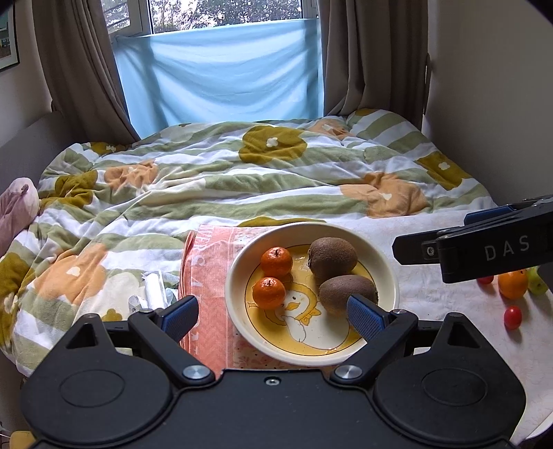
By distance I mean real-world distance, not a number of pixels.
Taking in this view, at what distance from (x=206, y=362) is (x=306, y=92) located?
1496 millimetres

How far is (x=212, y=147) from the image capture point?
990mm

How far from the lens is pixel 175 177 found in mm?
866

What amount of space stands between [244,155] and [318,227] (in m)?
0.664

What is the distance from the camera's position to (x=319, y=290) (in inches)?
10.95

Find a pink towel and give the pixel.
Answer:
(211, 273)

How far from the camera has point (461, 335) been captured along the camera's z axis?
7.7 centimetres

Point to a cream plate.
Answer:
(389,273)

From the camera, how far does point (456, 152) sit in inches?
40.63

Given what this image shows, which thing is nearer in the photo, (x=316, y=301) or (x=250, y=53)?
(x=316, y=301)

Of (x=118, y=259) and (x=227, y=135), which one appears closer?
(x=118, y=259)

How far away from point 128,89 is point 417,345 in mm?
1675

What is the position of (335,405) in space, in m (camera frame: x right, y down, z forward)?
(0.015, 0.039, 0.051)

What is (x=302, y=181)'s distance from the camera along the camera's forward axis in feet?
2.648

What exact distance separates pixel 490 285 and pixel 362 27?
1.186 meters

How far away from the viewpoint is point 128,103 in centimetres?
119.6

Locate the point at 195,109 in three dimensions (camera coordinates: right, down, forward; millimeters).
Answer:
(-452, -765, 1321)

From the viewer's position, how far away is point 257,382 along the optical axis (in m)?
0.060
